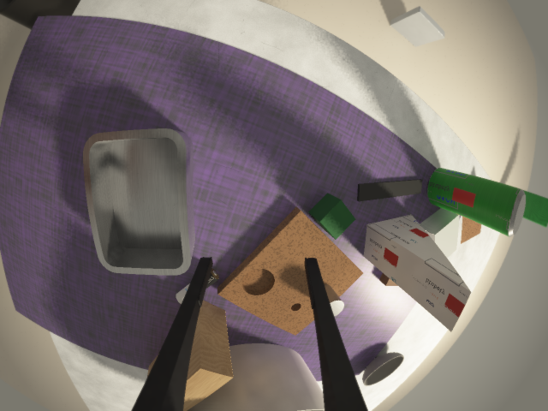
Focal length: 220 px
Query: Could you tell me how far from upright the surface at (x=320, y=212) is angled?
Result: 1 degree.
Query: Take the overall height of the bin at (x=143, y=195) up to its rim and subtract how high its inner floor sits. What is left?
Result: 3.5 cm.
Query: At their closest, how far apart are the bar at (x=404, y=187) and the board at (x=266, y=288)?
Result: 5.0 cm.
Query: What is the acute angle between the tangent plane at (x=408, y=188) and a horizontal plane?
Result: 0 degrees.
